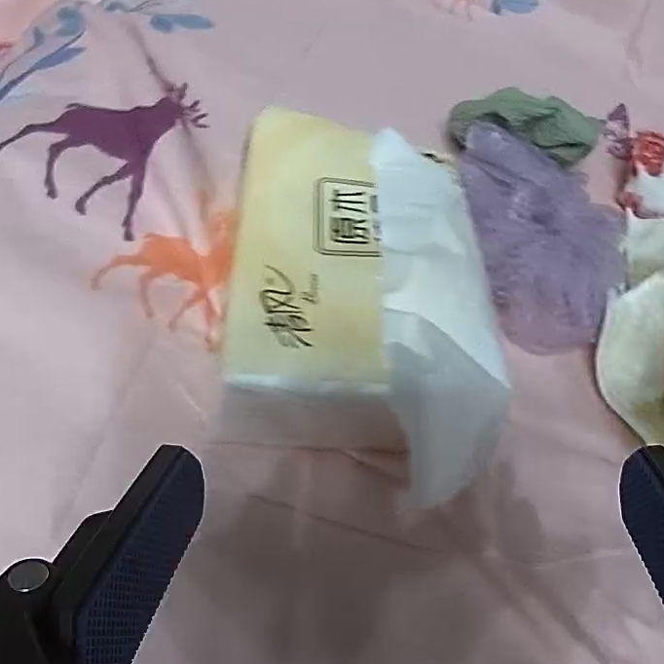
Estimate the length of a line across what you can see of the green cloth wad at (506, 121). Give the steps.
Actual size ≈ 8.1 cm
Endpoints: (451, 111), (599, 139)
Size in pixels = √((599 - 451)² + (139 - 111)²) = 151 px
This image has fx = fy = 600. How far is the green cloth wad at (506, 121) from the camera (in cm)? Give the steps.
Distance from the camera = focal length · actual size / size in pixels = 600 · 8.1 / 151 = 32.2 cm
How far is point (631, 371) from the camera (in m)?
0.264
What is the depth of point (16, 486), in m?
0.152
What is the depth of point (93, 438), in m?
0.173
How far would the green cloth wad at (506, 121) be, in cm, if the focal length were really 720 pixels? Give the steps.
Distance from the camera = focal length · actual size / size in pixels = 720 · 8.1 / 151 = 38.6 cm
